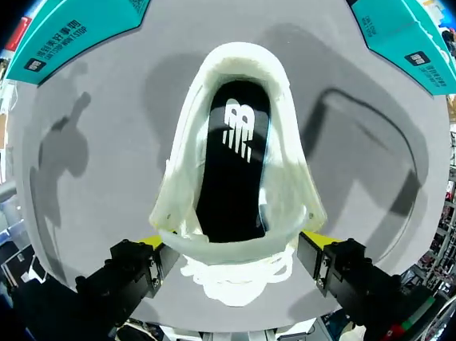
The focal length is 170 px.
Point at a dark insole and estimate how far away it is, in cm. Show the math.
Pixel: (233, 165)
Endpoints: (205, 160), (263, 162)
Size in pixels = sqrt((263 - 205)**2 + (162 - 160)**2) = 58 px
True size ~ 5.4 cm
Depth = focal length * true size / size in pixels = 170 * 5.4 / 58 = 15.8 cm
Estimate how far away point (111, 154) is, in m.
0.189
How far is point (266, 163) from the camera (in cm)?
15.5
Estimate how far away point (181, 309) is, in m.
0.239
